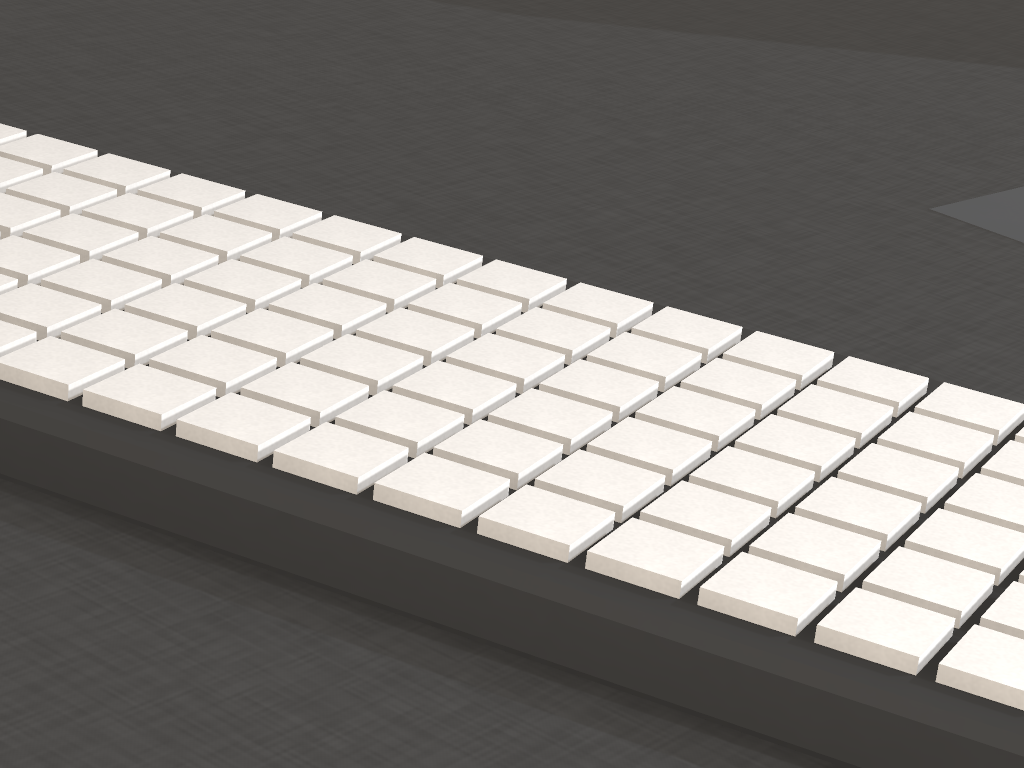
Camera distance of the spot at x=156, y=563? Measure in meters. Round it. Use a full sentence.
The range from the camera to the spot at x=156, y=563 is 0.42 m.
Tell which is farther away: the spot at x=855, y=353 or the spot at x=584, y=453. Use a full sentence.
Between the spot at x=855, y=353 and the spot at x=584, y=453, the object deeper in the scene is the spot at x=855, y=353.
Check which of the spot at x=489, y=301 and the spot at x=951, y=634 is farther from the camera. Use a full sentence.
Given the spot at x=489, y=301 and the spot at x=951, y=634, the farther one from the lens is the spot at x=489, y=301.
